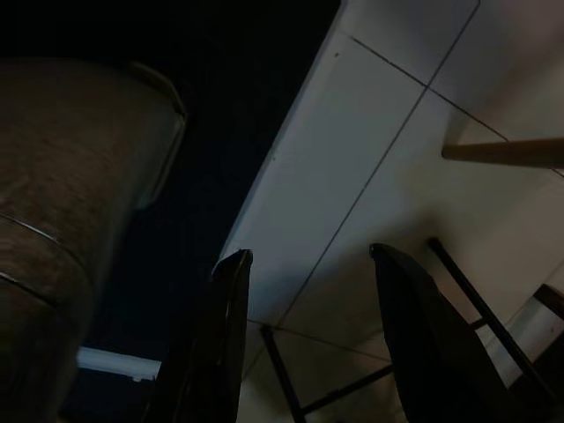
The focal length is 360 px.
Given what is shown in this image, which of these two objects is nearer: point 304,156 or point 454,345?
point 454,345

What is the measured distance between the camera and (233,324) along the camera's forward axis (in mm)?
78

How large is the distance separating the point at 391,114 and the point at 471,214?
330 mm

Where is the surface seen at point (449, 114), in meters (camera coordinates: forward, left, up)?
(0.745, -0.351, 0.195)

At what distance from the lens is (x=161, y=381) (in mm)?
65

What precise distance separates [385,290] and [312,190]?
2.144ft

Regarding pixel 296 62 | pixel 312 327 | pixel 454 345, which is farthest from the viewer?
pixel 312 327

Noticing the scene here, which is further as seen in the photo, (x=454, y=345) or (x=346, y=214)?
(x=346, y=214)

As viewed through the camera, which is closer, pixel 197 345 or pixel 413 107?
pixel 197 345

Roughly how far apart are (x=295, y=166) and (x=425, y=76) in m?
0.292

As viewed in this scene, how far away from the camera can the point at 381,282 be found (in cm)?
10.0

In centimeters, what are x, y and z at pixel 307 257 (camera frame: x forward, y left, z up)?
(77.3, -5.6, -10.8)

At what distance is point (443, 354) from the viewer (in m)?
0.068

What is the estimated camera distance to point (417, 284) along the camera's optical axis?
0.085 m

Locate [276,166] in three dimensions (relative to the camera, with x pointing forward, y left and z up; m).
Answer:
(0.717, 0.011, 0.083)

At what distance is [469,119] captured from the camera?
751 mm

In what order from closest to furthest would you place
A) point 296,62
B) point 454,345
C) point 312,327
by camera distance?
point 454,345 → point 296,62 → point 312,327

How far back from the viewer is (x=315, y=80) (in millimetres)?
637

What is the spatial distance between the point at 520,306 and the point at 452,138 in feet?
1.723

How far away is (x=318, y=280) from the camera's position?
0.815 m

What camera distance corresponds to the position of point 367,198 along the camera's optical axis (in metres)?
0.779

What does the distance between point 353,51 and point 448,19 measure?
6.58 inches
